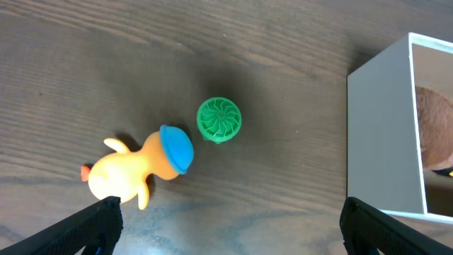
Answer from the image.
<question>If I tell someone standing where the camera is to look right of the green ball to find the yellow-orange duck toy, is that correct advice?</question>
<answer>No</answer>
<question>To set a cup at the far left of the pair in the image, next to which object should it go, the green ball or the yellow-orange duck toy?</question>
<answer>The yellow-orange duck toy</answer>
